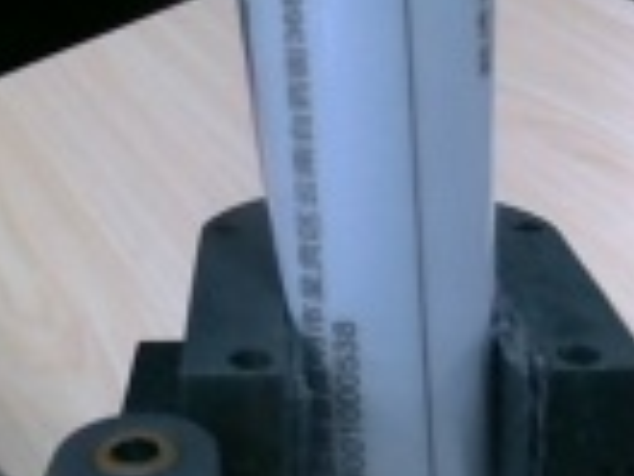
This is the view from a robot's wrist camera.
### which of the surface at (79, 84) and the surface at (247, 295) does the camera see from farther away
the surface at (79, 84)

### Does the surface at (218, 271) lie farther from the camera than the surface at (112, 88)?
no

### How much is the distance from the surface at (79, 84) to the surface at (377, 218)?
52.3 centimetres

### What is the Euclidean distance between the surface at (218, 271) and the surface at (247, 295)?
0.6 centimetres

